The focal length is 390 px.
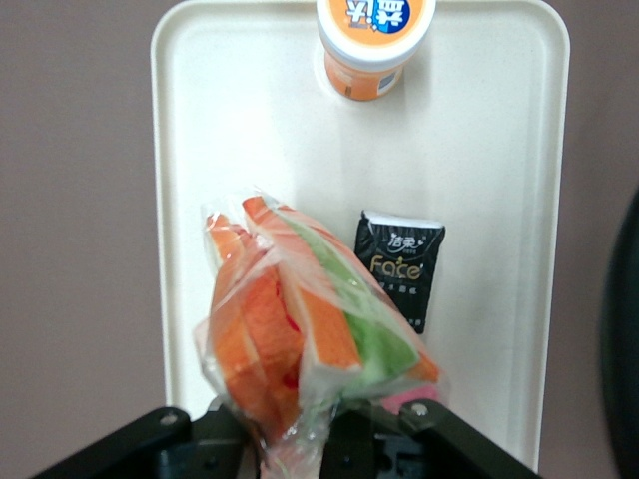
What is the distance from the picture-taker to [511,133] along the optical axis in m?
0.255

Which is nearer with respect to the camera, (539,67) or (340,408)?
(340,408)

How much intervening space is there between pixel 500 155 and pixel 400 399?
0.205m

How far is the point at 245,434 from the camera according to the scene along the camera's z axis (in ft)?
0.327

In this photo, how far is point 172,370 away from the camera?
277 mm

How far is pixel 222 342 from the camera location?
10.2 cm

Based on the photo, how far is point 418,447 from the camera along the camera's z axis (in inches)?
3.84

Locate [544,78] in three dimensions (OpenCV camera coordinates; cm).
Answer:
(14.5, -10.6, 25.0)

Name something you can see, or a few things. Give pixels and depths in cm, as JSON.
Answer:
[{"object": "black packet", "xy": [399, 269], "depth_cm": 23.9}, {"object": "orange tub", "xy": [374, 40], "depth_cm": 17.2}, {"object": "tray", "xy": [240, 150], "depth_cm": 26.2}, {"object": "sandwich", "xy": [300, 339], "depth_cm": 10.0}]

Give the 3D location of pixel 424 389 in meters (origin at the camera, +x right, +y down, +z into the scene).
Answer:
(0.029, 0.044, 0.111)

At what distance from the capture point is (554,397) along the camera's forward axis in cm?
27.6

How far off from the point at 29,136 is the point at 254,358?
27.6cm

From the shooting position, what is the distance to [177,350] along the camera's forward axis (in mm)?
277

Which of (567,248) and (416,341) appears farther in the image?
(567,248)

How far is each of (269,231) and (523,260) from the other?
0.200 metres

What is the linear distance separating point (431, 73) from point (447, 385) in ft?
0.705

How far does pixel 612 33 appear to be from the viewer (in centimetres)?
24.6

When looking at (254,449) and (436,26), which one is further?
(436,26)
